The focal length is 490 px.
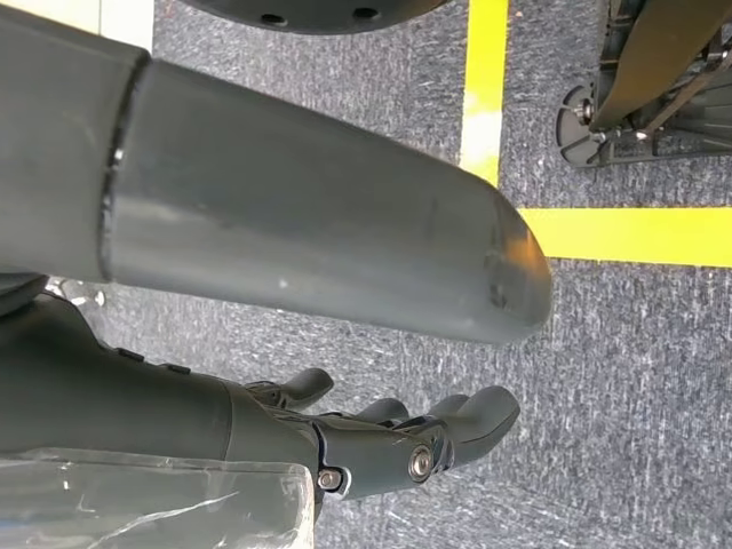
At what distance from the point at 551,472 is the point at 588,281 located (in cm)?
24.2

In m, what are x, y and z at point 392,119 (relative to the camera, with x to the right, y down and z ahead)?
(0.042, -0.238, 0.758)

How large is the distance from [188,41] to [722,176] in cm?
113.6

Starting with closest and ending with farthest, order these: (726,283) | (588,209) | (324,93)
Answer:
1. (726,283)
2. (588,209)
3. (324,93)

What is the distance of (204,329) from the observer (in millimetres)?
1150

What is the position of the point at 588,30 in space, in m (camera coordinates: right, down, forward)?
(0.255, -0.280, 0.555)

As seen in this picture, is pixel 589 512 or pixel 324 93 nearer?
pixel 589 512

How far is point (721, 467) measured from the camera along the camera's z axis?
1.569 feet

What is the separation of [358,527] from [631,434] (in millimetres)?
496

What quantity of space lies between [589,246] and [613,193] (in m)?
0.06

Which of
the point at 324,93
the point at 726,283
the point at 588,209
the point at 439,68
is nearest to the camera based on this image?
the point at 726,283

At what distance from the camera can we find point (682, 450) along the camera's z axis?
501mm

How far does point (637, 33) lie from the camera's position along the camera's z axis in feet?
0.89

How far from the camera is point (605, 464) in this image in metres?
0.56

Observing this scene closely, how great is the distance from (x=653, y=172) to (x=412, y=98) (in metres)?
0.36

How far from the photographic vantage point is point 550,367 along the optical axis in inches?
23.55

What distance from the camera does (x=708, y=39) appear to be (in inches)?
10.63

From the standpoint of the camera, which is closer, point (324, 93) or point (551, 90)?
point (551, 90)

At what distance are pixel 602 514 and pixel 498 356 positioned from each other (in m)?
0.22

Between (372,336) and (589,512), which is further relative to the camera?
(372,336)

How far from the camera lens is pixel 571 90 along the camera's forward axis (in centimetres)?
56.9

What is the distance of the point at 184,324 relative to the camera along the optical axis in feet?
3.97

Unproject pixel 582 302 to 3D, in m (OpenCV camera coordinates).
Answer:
(0.255, 0.033, 0.569)
